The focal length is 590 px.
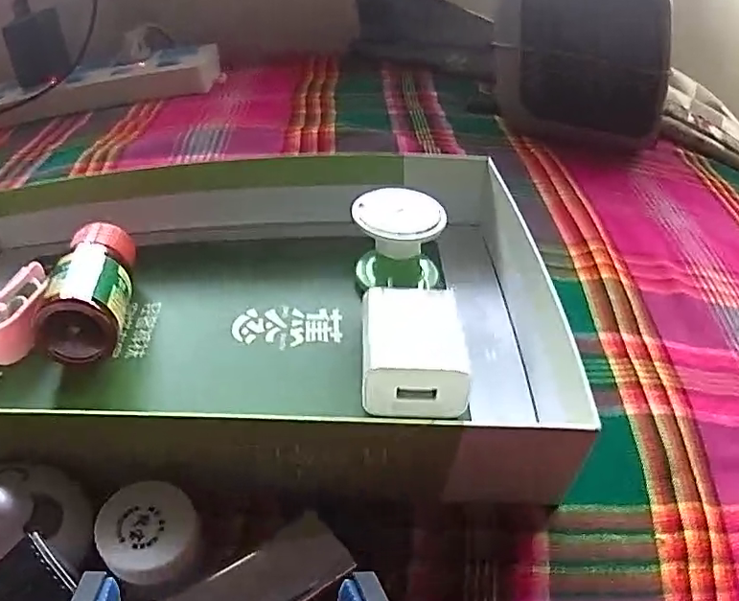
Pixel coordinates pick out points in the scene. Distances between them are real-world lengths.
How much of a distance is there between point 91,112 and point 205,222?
0.847 feet

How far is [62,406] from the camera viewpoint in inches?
7.03

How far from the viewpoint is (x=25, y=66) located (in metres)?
0.43

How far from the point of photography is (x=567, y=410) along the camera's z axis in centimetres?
16.2

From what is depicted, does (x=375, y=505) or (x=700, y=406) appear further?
(x=700, y=406)

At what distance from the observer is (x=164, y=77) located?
0.43 metres

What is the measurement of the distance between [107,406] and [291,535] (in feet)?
0.27

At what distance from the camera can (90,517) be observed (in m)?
0.14

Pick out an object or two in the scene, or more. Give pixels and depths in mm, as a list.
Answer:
- green box [209, 450]: 140 mm

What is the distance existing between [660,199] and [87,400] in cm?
32.8

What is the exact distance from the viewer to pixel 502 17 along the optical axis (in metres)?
0.34

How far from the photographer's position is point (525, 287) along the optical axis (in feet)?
0.68

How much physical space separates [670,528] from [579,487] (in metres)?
0.03

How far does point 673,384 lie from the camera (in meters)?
0.20

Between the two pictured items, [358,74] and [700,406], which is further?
[358,74]

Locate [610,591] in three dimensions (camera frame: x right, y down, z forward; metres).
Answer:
(0.071, 0.074, 0.140)

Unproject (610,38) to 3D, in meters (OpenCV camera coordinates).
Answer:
(0.158, -0.170, 0.327)

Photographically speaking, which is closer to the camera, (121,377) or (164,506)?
(164,506)
